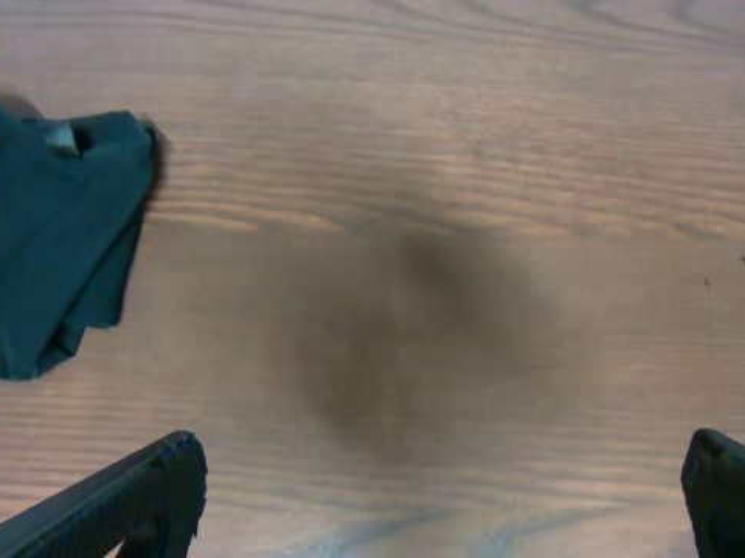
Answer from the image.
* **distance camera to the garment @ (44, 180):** 33cm
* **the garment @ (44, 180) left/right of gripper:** left
